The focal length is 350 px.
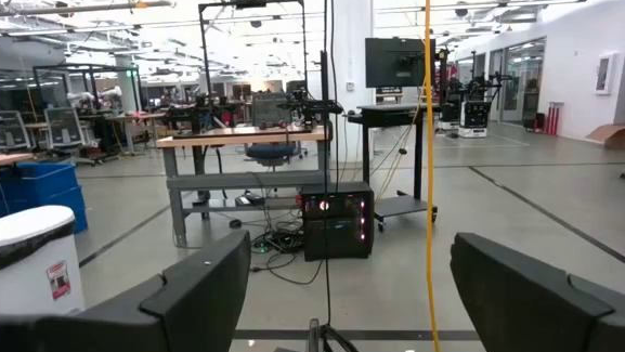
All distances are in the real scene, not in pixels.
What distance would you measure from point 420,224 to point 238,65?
69.78 inches

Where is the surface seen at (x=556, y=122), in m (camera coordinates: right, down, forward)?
(3.667, -0.796, 5.209)

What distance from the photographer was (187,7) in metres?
4.801

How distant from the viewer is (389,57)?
2.019 meters

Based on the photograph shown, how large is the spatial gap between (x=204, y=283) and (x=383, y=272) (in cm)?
197.1

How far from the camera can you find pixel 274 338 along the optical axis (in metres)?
1.460

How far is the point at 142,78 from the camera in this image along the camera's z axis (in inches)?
200.69

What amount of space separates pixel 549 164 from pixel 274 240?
3.469 metres

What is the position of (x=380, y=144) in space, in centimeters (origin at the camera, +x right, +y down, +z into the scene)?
(69.2, -31.6, 355.4)

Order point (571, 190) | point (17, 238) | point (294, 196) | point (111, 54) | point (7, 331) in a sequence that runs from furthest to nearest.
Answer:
point (111, 54) → point (571, 190) → point (294, 196) → point (17, 238) → point (7, 331)

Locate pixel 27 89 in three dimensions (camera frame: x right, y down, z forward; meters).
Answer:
(-3.836, -1.164, 4.721)

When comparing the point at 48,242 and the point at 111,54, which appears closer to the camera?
the point at 48,242

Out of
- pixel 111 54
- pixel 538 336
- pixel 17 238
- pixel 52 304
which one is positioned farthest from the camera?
pixel 111 54

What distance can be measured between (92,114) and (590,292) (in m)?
5.870

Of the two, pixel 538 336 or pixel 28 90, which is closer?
pixel 538 336

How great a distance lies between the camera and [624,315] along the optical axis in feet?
0.179

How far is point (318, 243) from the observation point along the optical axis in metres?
2.048

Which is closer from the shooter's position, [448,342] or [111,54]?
[448,342]

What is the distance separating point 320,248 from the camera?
2.055 m

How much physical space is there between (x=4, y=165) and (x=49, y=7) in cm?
312.6

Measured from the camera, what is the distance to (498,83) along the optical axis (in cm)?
515.6

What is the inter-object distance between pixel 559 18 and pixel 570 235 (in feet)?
14.450

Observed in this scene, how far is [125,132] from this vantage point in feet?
17.215
